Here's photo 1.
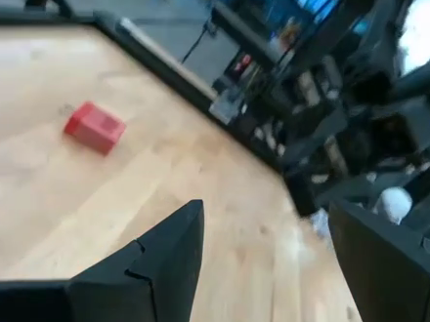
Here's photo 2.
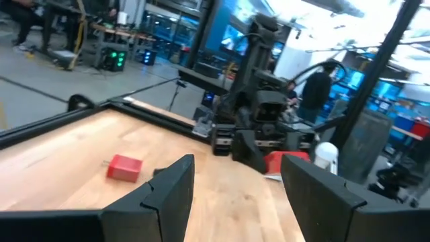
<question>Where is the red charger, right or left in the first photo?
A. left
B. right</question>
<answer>A.</answer>
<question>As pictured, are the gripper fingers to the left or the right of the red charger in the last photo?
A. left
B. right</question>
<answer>B.</answer>
